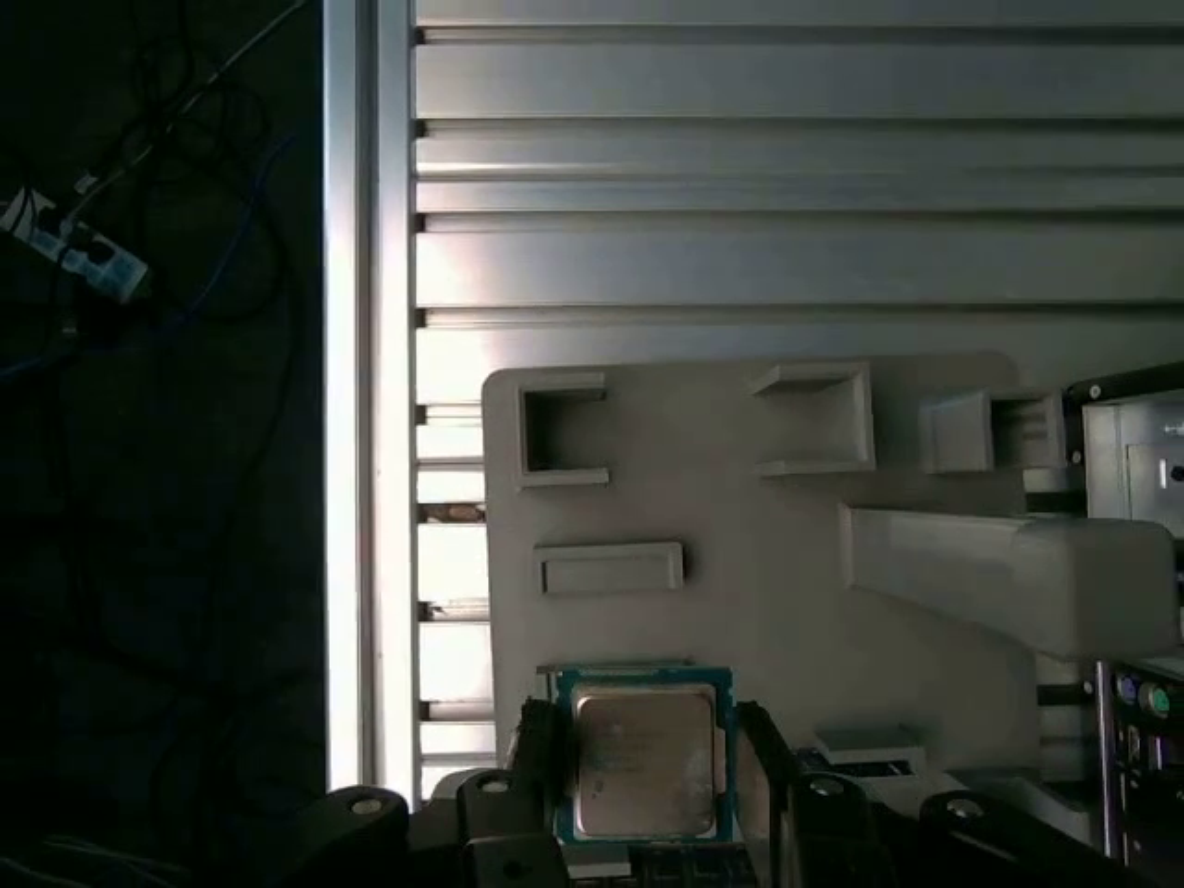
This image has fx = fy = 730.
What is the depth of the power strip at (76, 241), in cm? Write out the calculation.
True span ≈ 7.4 cm
Edge pixels: (60, 267), (86, 226)
Span in the image = √((86 − 60)² + (267 − 226)²) = 49 px
Depth = focal length × true span / span in the image = 730 × 7.4 / 49 = 110.2 cm
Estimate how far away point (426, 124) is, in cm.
30.5
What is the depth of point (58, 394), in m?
1.109
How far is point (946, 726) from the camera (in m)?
0.291
